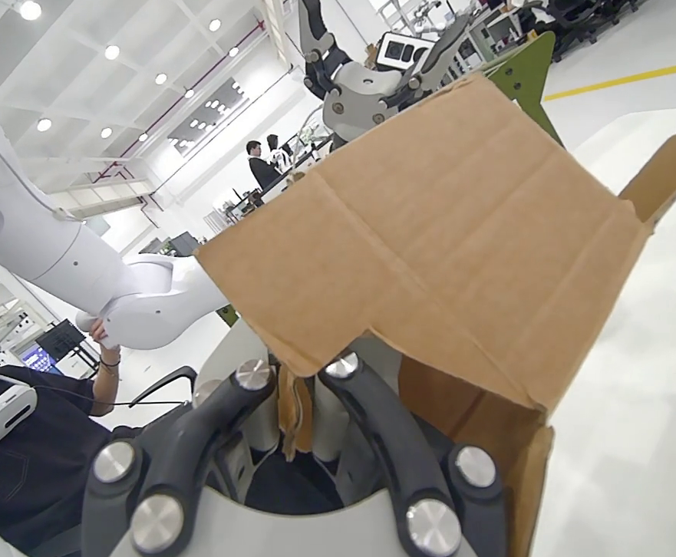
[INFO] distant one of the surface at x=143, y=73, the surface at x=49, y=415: surface at x=143, y=73
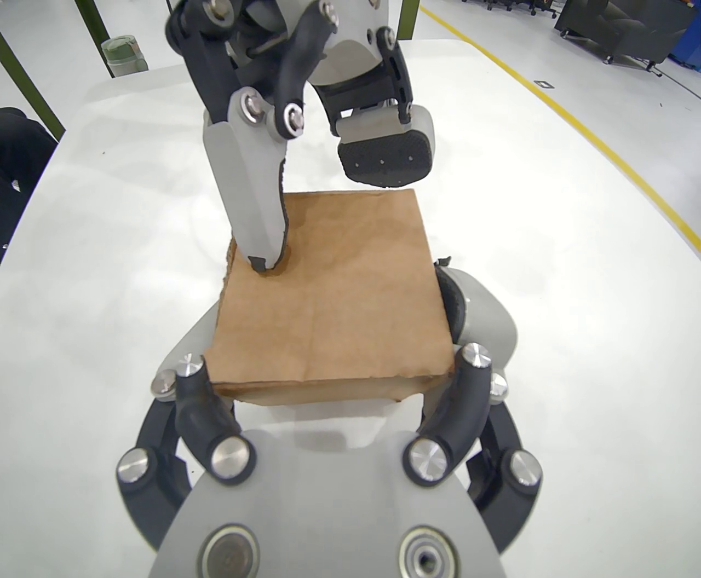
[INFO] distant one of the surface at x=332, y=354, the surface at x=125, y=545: surface at x=125, y=545
